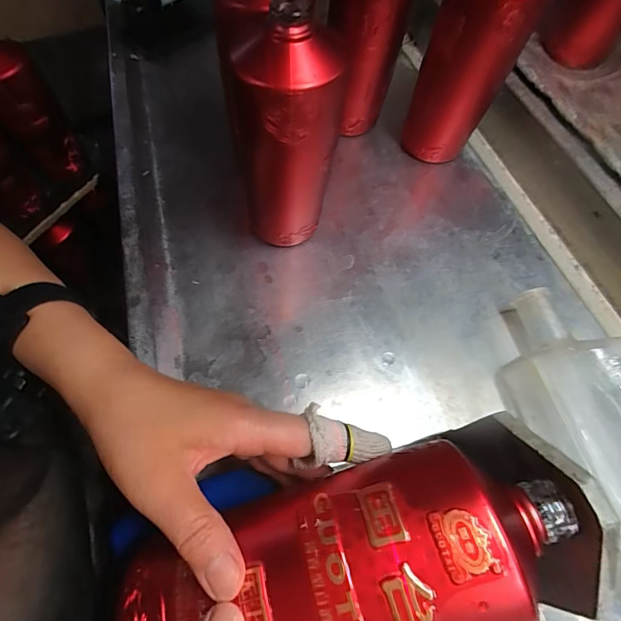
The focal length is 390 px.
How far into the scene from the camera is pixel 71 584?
23.1cm

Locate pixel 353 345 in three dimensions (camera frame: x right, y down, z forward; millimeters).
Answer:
(37, 30, 360)

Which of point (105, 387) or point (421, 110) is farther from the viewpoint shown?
point (421, 110)

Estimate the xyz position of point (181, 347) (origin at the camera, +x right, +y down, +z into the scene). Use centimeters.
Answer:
(-11.7, 3.2, 34.1)

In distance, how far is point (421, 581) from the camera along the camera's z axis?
0.562 feet

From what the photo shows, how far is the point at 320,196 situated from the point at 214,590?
292 mm

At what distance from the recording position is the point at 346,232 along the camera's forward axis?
415 mm

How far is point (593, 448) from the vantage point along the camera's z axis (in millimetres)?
295

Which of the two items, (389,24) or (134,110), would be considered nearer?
(389,24)

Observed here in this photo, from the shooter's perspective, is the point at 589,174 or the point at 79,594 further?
the point at 589,174

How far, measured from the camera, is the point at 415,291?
0.394 m

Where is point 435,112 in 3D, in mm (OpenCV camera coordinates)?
(133, -217, 425)

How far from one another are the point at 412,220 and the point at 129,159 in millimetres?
334

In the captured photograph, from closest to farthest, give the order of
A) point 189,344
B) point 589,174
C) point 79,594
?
point 79,594
point 189,344
point 589,174

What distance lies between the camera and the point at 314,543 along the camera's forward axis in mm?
182

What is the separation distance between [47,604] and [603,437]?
36.3 cm

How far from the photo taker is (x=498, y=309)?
39.3 centimetres

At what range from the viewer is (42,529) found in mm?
234

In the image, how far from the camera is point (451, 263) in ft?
1.354

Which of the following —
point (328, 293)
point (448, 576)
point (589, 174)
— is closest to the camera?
point (448, 576)

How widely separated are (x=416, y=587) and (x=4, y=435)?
25.1cm

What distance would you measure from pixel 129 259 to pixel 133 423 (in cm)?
23.1

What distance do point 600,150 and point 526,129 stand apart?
0.257ft
